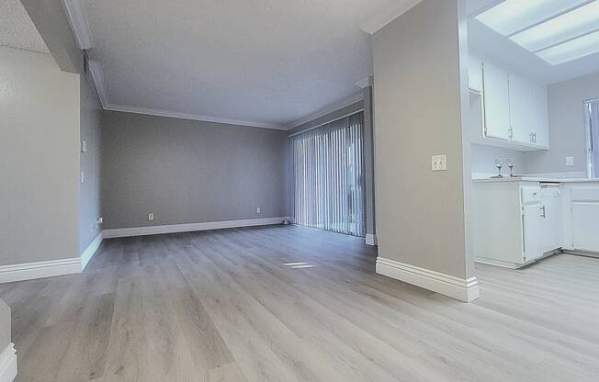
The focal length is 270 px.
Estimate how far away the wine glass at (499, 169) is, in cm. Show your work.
Endpoints: (498, 158), (501, 177)
Actual size ≈ 24.5 cm
Size in pixels = √((501 - 498)² + (177 - 158)²) = 19 px
Distance = focal length × actual size / size in pixels = 270 × 24.5 / 19 = 348.2 cm
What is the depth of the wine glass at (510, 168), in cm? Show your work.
Endpoints: (510, 157), (510, 176)
Actual size ≈ 26.1 cm
Size in pixels = 176 - 157 = 19 px
Distance = focal length × actual size / size in pixels = 270 × 26.1 / 19 = 370.9 cm
